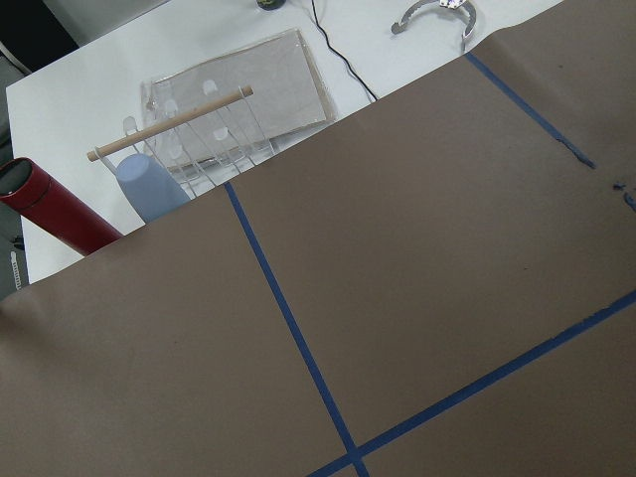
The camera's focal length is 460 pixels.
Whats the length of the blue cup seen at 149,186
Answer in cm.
9 centimetres

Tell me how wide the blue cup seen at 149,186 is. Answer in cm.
7 centimetres

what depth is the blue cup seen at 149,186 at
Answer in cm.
65 centimetres

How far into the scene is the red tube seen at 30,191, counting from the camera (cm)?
61 centimetres

